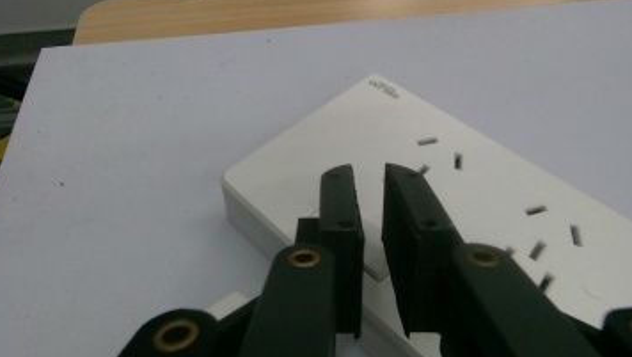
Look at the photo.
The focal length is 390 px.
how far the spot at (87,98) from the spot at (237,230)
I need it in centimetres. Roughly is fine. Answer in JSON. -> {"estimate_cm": 11}
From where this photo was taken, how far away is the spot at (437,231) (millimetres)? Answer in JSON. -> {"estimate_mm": 72}
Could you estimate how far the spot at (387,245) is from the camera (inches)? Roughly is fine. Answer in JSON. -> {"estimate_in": 4}
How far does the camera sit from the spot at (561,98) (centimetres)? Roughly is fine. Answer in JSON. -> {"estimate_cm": 20}
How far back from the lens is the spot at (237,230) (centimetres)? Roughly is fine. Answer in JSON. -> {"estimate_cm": 15}
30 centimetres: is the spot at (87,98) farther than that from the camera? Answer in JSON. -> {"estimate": false}
